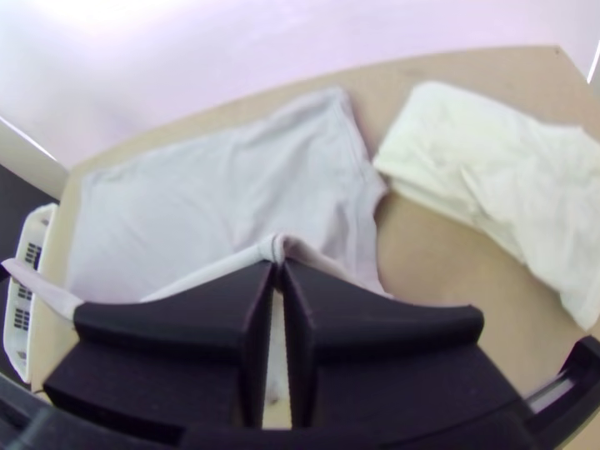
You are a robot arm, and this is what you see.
distance between pixel (389, 68) and the t-shirt at pixel (212, 209): 32.9 cm
straight-line distance pixel (389, 134) to pixel (377, 35): 29.0 cm
camera range to pixel (377, 35): 42.6 cm
viewer distance to the t-shirt at pixel (212, 209): 37.9 cm
pixel (170, 110) or pixel (389, 68) farther away: pixel (170, 110)
farthest of pixel (77, 264) and pixel (389, 134): pixel (77, 264)
